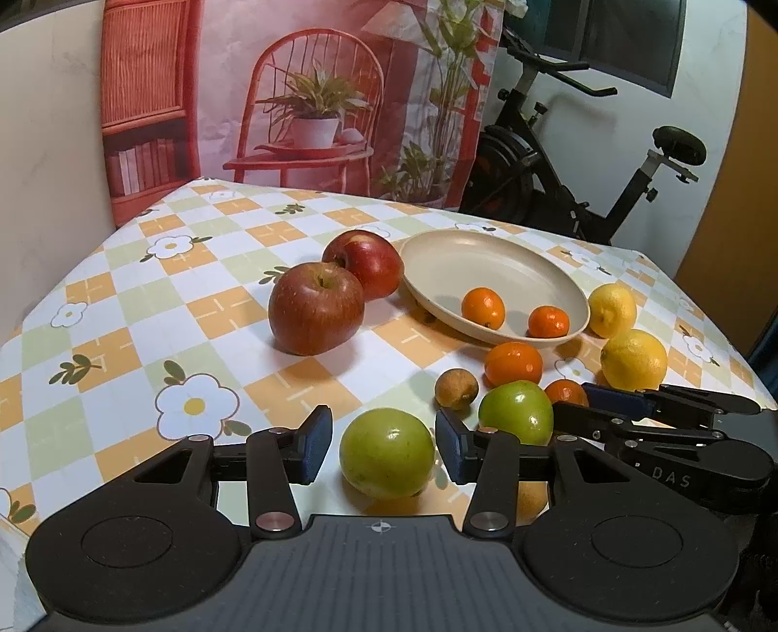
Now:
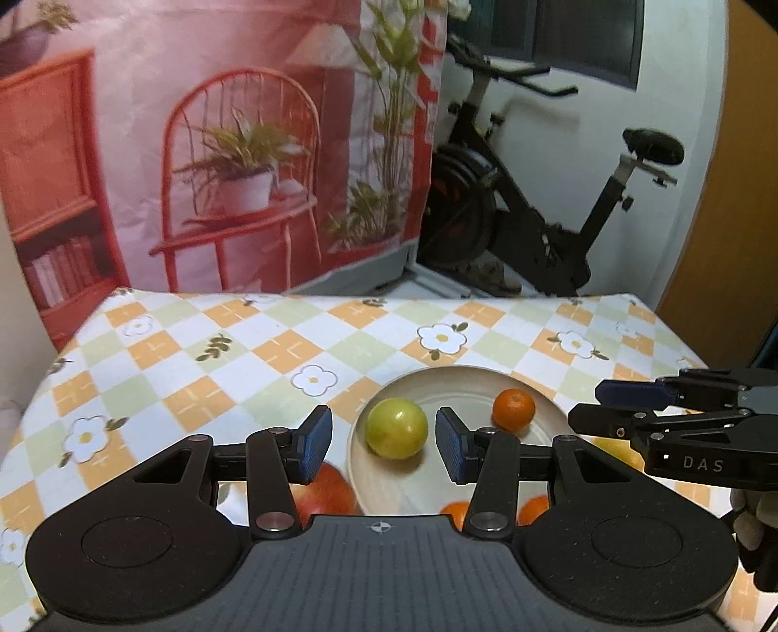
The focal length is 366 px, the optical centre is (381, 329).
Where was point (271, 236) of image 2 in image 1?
[330, 174]
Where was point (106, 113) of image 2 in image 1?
[207, 43]
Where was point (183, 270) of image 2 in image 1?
hidden
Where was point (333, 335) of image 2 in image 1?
[387, 216]
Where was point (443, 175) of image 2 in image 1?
[487, 154]
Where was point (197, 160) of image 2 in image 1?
[277, 95]
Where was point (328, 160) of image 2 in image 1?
[387, 118]
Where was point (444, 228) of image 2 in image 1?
[483, 201]
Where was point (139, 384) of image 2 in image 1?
[224, 222]
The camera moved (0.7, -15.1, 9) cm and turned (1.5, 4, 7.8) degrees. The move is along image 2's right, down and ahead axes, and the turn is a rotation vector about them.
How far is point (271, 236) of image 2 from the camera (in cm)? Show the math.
In image 1: (330, 174)
Lens distortion: too large to triangulate
Estimated depth ≈ 87.1 cm
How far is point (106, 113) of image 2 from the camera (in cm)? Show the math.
In image 1: (207, 43)
Lens distortion: too large to triangulate
Estimated depth ≈ 41.6 cm
